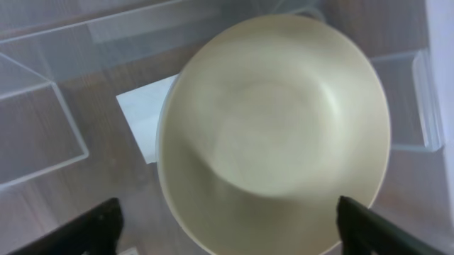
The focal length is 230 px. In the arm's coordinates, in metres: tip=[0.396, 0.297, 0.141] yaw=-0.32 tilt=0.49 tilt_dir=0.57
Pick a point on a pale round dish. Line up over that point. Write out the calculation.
Pale round dish: at (273, 132)
Where the gripper would land: (185, 161)
Offset right in the picture ≈ 0.093 m
Offset up in the picture ≈ 0.022 m
Picture right, in the arm's axes = (cos(yaw), sin(yaw)) = (cos(-0.32), sin(-0.32)) = (0.949, -0.315)
Picture up, in the arm's axes = (-sin(yaw), cos(yaw)) = (0.315, 0.949)
Move = offset right × picture right + offset up × picture up = 0.093 × (0.949, -0.315) + 0.022 × (0.315, 0.949) = (0.095, -0.008) m
New position = tip + move = (0.396, 0.297) + (0.095, -0.008) = (0.491, 0.289) m
Distance to move = √(0.095² + (-0.008)²) = 0.095 m
Lined up before the move (within 0.02 m)? 0.095 ≥ 0.02, so no
